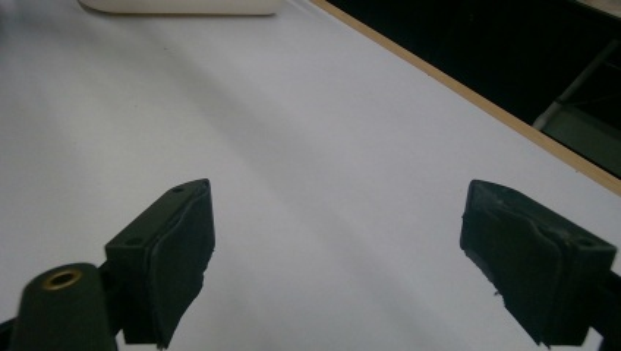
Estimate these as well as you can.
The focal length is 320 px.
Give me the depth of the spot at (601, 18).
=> 802 mm
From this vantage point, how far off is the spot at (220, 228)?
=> 179 mm
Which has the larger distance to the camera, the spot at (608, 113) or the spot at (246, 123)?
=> the spot at (608, 113)
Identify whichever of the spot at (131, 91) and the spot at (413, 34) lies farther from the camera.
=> the spot at (413, 34)
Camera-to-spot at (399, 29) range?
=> 1397 mm
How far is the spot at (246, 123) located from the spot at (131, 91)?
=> 92 mm
